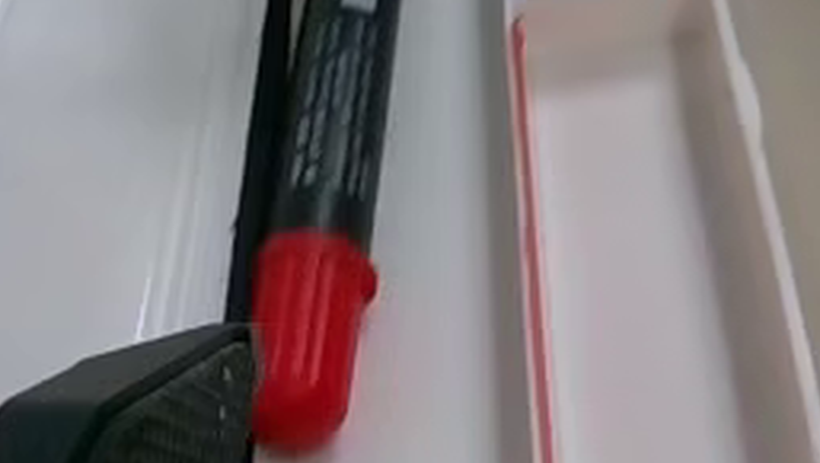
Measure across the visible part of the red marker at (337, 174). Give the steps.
Physical size ≈ 1.6 cm
Edges: (280, 169), (379, 178)
Size in the image = √((379 - 280)² + (178 - 169)²) = 99 px
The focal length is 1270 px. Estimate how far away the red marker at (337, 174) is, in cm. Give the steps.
Depth = focal length × physical size / size in the image = 1270 × 1.6 / 99 = 20.5 cm
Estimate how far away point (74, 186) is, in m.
0.192
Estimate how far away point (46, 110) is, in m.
0.194
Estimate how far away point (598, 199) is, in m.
0.213
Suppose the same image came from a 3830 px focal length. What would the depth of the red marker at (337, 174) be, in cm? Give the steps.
Depth = focal length × physical size / size in the image = 3830 × 1.6 / 99 = 61.9 cm
